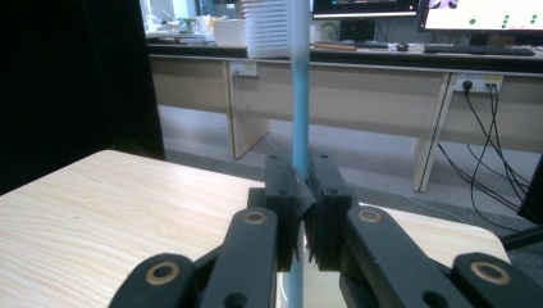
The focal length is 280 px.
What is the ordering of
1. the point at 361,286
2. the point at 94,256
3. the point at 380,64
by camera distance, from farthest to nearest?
the point at 380,64 > the point at 94,256 > the point at 361,286

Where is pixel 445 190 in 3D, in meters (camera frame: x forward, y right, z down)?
(1.613, 1.013, 0.214)

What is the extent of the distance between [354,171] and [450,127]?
619 millimetres

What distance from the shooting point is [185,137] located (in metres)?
2.303

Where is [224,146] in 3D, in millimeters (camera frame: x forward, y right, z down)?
(2135, -355, -53)

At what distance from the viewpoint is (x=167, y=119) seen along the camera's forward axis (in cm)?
267.0

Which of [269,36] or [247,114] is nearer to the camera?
[269,36]

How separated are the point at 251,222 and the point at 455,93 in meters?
1.503

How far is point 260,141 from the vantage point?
2182mm

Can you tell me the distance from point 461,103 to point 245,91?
1.136 metres

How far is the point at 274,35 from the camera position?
0.089 meters

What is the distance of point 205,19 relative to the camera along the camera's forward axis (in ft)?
6.034

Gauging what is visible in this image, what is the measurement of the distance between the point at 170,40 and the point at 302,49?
1.782m

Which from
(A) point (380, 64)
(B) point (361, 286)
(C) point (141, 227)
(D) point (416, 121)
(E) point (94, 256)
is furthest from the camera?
(D) point (416, 121)

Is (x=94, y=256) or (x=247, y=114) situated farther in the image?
(x=247, y=114)

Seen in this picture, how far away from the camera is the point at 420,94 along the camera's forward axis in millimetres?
1350

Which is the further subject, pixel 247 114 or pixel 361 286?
pixel 247 114

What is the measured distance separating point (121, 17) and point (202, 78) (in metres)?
0.594

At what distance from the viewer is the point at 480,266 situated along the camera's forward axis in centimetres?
5.6

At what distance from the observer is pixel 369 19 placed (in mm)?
1751

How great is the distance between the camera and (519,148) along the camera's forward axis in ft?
4.048

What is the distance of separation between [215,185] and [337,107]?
116.4 cm

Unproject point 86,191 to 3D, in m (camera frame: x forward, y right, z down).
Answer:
(0.508, -0.339, 0.070)
